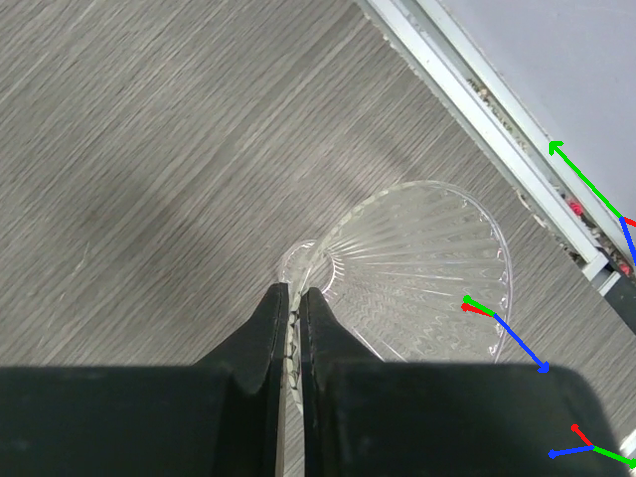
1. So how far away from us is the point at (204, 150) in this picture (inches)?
8
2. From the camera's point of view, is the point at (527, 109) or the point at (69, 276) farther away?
point at (527, 109)
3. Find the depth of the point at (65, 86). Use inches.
7
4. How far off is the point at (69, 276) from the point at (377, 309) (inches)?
6
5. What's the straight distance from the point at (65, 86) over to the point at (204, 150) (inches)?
3
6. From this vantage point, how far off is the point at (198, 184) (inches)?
8
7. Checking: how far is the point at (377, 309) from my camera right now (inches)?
8
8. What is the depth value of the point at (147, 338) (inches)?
8
